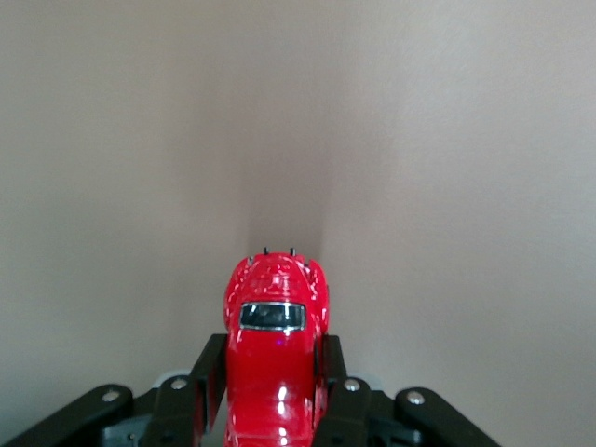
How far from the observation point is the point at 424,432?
9.5 cm

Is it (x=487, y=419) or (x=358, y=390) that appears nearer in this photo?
(x=358, y=390)

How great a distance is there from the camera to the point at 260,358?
13.8 cm

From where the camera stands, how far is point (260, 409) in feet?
0.446

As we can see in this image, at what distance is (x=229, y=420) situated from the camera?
0.137 metres

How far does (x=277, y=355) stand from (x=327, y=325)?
0.092ft

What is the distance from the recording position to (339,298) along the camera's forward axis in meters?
0.188

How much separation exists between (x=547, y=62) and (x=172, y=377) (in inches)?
8.20

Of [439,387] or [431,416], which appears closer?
[431,416]

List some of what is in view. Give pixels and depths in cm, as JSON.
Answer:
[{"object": "toy", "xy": [275, 354], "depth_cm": 13.8}]

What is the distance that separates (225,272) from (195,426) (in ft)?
0.343

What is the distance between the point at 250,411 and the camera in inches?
5.34

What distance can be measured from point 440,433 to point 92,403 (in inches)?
3.83

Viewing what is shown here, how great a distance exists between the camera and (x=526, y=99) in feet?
0.555

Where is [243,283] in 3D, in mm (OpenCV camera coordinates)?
(-24, 25, 151)

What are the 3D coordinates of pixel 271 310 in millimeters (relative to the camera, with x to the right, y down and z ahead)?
(-11, 34, 142)

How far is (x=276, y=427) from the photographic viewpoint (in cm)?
13.6

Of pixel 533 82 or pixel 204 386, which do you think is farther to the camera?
pixel 533 82
